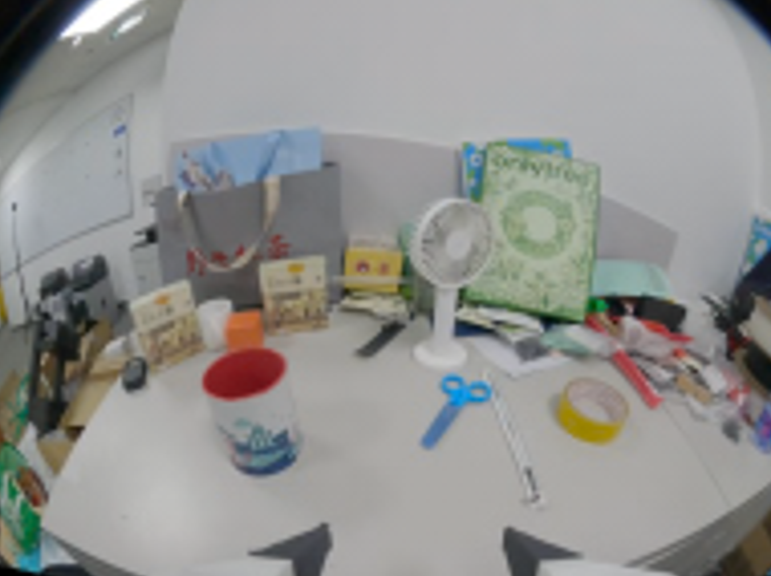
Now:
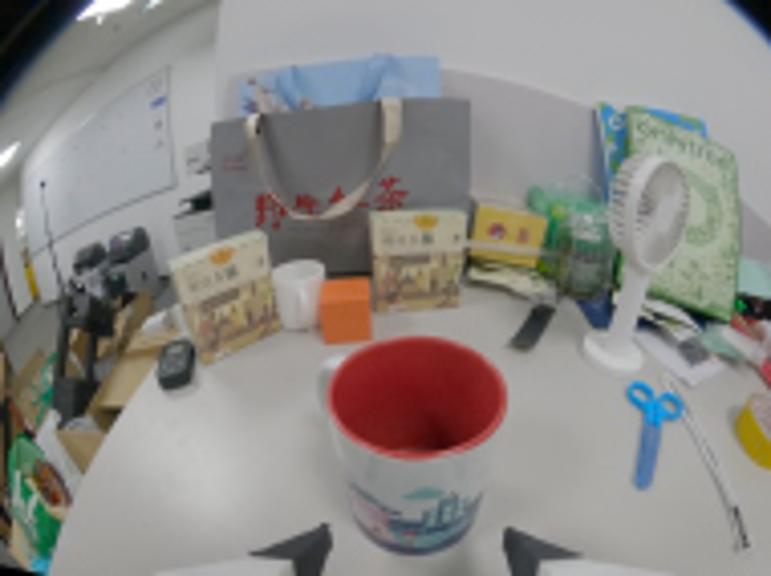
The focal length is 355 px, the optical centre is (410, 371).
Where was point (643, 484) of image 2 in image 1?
[428, 446]
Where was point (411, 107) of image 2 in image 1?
[288, 181]
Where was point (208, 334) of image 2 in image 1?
[155, 353]
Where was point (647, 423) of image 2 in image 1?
[448, 404]
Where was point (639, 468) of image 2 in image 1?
[427, 435]
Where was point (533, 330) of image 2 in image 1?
[380, 342]
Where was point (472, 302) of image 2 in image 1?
[340, 323]
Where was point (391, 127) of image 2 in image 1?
[272, 200]
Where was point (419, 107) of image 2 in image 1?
[295, 179]
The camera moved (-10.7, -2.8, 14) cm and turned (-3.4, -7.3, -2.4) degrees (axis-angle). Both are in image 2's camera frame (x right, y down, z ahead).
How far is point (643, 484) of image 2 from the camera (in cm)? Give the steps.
In image 1: (428, 446)
Lens distortion: too large to triangulate
Estimated depth ≈ 20.2 cm
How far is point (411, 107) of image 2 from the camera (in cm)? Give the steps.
In image 1: (288, 181)
Lens distortion: too large to triangulate
Estimated depth ≈ 29.7 cm
